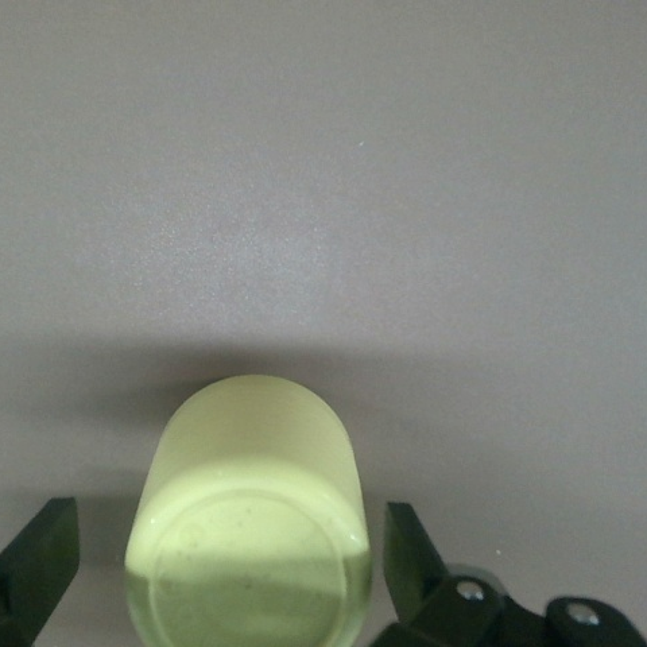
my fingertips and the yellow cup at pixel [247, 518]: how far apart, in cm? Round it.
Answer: 5 cm
